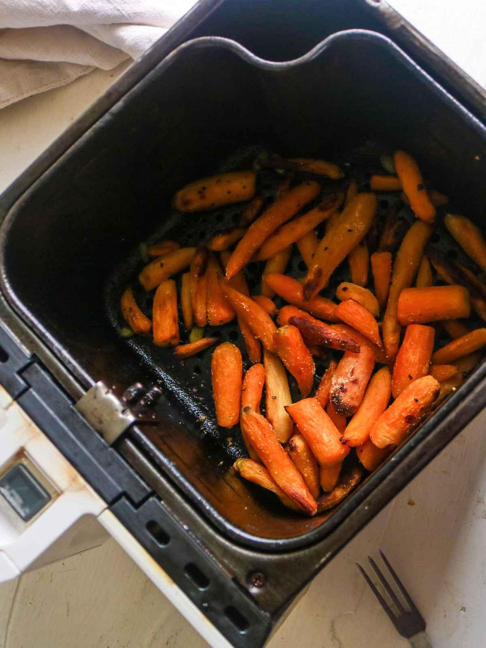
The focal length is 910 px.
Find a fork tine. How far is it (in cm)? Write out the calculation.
Pixel: (400, 585)
Edges: (380, 549), (423, 620)
Size in pixels = sqrt((423 - 380)**2 + (620 - 549)**2) = 83 px
True size ~ 4.6 cm
Depth = focal length * true size / size in pixels = 910 * 4.6 / 83 = 50.4 cm
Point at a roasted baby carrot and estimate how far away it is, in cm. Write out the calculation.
Pixel: (403, 281)
Edges: (390, 360), (418, 220)
Size in pixels = sqrt((418 - 390)**2 + (360 - 220)**2) = 143 px
True size ~ 8.0 cm
Depth = focal length * true size / size in pixels = 910 * 8.0 / 143 = 50.9 cm
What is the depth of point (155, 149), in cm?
51.1
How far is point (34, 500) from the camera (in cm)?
44.1
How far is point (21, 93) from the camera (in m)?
0.581
